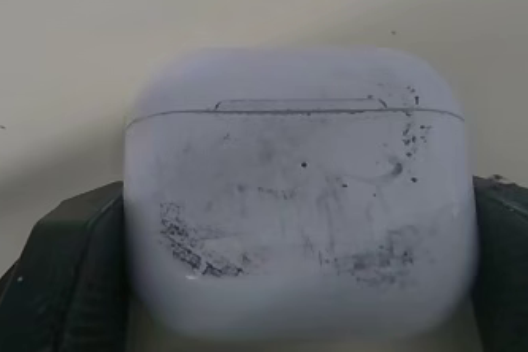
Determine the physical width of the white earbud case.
4.8 cm
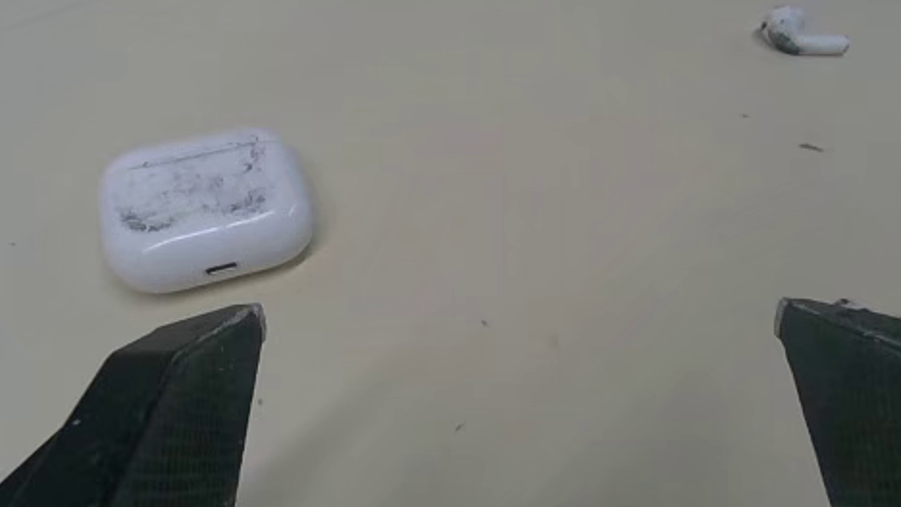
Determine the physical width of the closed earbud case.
5.3 cm
